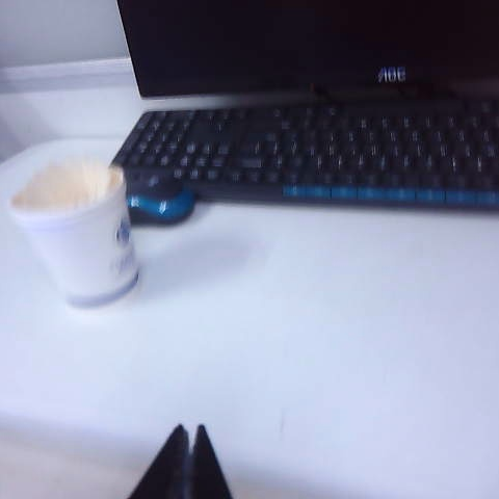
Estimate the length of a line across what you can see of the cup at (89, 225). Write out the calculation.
Actual size ≈ 6.7 cm
Edges: (42, 257), (127, 201)
Size in the image = √((127 − 42)² + (257 − 201)²) = 102 px
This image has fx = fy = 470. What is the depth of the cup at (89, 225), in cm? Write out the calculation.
Distance = focal length × actual size ÷ size in the image = 470 × 6.7 ÷ 102 = 30.9 cm
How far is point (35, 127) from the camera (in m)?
0.73
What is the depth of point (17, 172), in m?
0.63
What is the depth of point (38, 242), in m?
0.30
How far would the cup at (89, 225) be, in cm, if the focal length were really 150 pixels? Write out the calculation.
Distance = focal length × actual size ÷ size in the image = 150 × 6.7 ÷ 102 = 9.9 cm
